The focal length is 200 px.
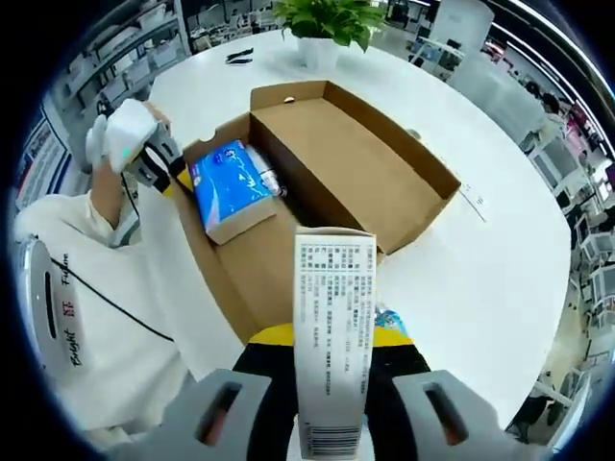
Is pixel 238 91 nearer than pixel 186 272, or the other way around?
pixel 186 272

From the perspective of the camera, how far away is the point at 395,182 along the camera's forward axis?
0.240 metres

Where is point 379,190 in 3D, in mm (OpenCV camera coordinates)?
(64, -51, 225)

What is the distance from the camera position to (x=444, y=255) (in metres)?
0.285

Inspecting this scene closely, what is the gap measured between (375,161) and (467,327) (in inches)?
11.66

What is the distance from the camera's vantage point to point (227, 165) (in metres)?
0.257

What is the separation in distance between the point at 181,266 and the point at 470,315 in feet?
1.540

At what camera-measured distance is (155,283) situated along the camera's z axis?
0.240 metres

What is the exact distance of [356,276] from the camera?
6.6 cm

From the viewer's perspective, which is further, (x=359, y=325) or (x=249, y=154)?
(x=249, y=154)

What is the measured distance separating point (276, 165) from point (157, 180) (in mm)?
187

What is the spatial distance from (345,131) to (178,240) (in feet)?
1.052

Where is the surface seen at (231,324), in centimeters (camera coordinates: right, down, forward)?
(-8.1, 7.8, 15.1)

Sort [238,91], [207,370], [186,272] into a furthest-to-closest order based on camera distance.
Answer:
1. [238,91]
2. [186,272]
3. [207,370]

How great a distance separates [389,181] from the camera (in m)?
0.239

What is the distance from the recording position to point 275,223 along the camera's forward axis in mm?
288

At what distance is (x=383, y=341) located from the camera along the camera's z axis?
0.261ft
